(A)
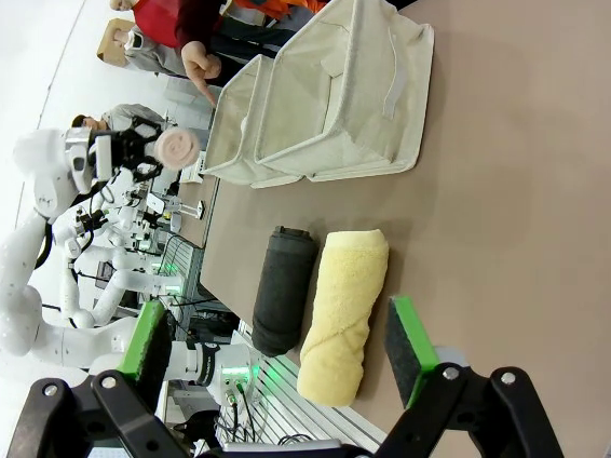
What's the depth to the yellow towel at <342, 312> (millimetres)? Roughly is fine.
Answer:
roughly 440 mm
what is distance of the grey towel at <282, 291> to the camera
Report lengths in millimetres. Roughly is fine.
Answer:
roughly 595 mm
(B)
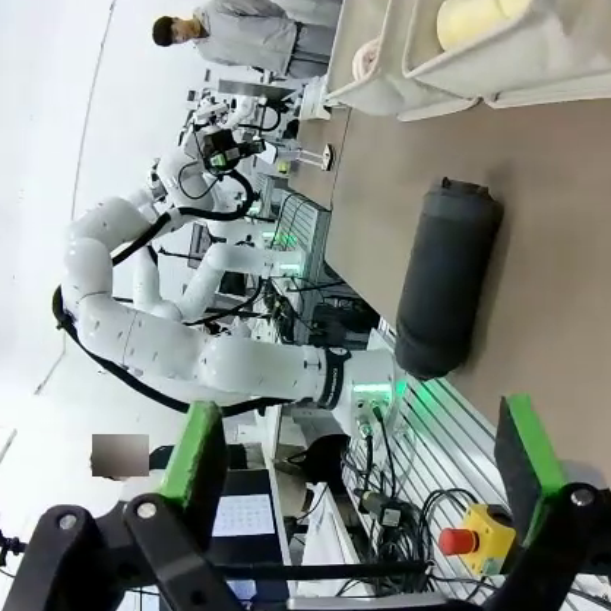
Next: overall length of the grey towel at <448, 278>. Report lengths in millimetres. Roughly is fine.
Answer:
roughly 210 mm
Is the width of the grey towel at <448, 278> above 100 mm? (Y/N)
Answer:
N
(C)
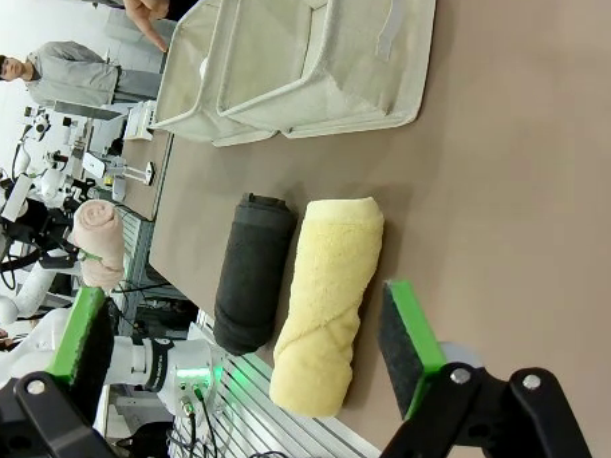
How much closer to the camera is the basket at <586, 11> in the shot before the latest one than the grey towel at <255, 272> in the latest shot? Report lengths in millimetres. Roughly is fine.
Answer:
298 mm
